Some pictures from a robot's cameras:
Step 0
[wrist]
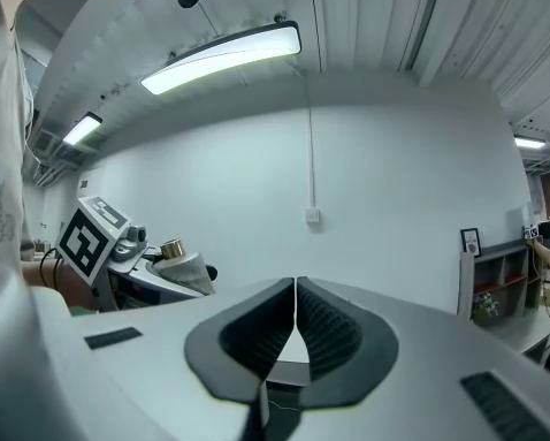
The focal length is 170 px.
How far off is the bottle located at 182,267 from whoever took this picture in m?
approximately 0.197 m
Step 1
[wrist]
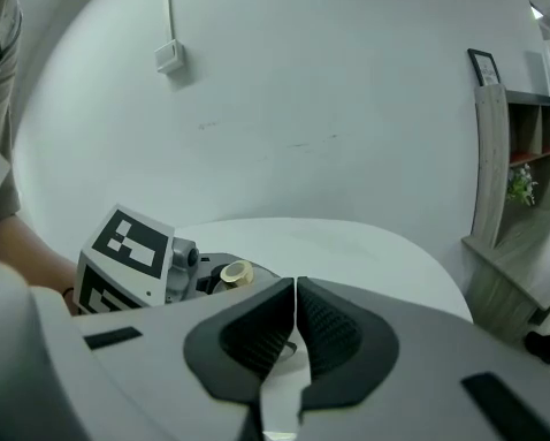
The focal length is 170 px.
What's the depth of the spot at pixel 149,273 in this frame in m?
approximately 0.113 m
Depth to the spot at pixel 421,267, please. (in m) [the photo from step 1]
approximately 0.202 m
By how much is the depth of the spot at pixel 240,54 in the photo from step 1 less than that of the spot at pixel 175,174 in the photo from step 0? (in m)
1.142 m
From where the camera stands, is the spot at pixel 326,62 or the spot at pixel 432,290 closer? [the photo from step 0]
the spot at pixel 432,290
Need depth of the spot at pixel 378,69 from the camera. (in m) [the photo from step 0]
approximately 1.002 m
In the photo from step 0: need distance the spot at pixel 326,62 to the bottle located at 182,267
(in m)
approximately 1.686 m
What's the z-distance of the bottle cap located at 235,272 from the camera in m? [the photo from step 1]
approximately 0.162 m
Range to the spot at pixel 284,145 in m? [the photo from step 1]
approximately 0.481 m
